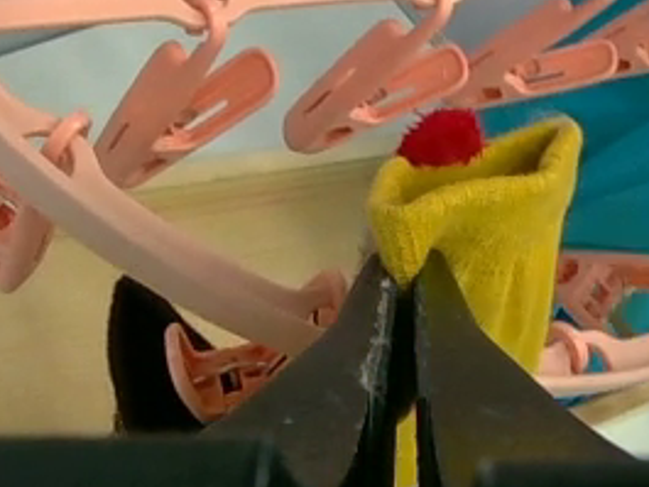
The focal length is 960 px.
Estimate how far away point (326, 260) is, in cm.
65.9
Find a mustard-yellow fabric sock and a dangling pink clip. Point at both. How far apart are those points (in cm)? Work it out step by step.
Mustard-yellow fabric sock: pixel (491, 214), depth ≈ 14.8 cm
Dangling pink clip: pixel (182, 104), depth ≈ 17.6 cm
Difference across the image ≈ 5.7 cm
Depth difference = 17.6 − 14.8 = 2.8 cm
Straight-line distance = √(difference across the image² + depth difference²) = √(5.7² + 2.8²) = 6.4 cm
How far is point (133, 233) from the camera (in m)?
0.16
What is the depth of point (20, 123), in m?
0.15
